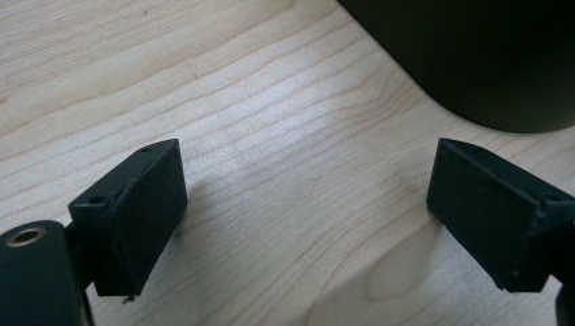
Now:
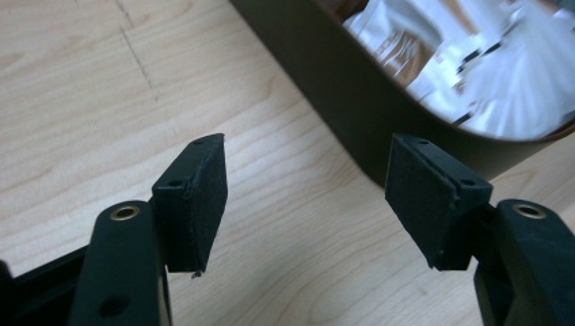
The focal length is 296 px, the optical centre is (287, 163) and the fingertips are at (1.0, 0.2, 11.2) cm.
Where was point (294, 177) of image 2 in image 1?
[334, 102]
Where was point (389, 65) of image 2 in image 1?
out of view
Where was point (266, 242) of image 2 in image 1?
[298, 188]
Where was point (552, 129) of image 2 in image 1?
out of view
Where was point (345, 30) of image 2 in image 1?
out of view
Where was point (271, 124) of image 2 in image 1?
[297, 38]
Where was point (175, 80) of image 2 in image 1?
out of view
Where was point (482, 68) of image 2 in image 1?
out of view
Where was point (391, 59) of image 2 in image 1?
out of view
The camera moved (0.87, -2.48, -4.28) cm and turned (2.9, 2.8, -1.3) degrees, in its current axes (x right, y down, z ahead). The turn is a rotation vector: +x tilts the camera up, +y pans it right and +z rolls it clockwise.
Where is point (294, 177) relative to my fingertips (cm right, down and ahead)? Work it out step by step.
Same point in image 1: (334, 102)
Lens distortion: small
Corrected for the turn = (334, 102) rotated by (-2.9, -2.8, 1.3) degrees = (320, 119)
Parallax in y = 119 − 177 = -58 px
Pixels from centre = 119 − 163 = -44 px
Depth = (focal length × move down − pixels from centre × move ahead) / parallax = (296 × (-2.48) − (-44) × (-4.28)) / (-58) = (-734.08 − 188.32) / (-58) = -922.4 / (-58) = 15.9 cm
Right of the camera = (x − centre x) × depth / focal length = (294 − 287) × 15.9 / 296 = 0.4 cm
Down from the camera = (y − centre y) × depth / focal length = (177 − 163) × 15.9 / 296 = 0.8 cm
From the fingertips = (right, down, depth) − fingertips = (0.4, 0.8, 15.9) − (1.0, 0.2, 11.2) = (-0.6, 0.6, 4.7) cm
Is that point where the fingertips would close? no
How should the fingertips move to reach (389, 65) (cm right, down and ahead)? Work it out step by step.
Same point in image 1: out of view, so can't triangulate
Depth by eye ≈ 15.3 cm
Right of the camera = (x − centre x) × depth / focal length = (389 − 287) × 15.3 / 296 = 5.3 cm
Down from the camera = (y − centre y) × depth / focal length = (65 − 163) × 15.3 / 296 = -5.1 cm
From the fingertips = (right, down, depth) − fingertips = (5.3, -5.1, 15.3) − (1.0, 0.2, 11.2) = (4.3, -5.3, 4.1) cm
Is that point where the fingertips would close? no
